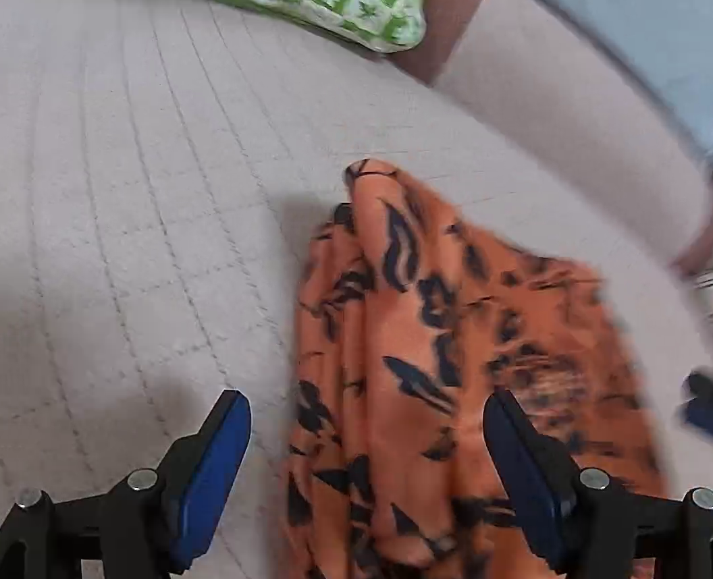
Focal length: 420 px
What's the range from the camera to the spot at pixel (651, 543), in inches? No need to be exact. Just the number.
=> 2
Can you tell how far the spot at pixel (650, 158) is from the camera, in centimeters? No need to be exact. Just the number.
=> 58
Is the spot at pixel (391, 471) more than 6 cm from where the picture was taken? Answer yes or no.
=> Yes
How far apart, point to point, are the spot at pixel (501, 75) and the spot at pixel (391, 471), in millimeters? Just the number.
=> 585
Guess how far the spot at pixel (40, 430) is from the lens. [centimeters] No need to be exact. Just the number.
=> 11
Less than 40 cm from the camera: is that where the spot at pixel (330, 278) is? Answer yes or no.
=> Yes
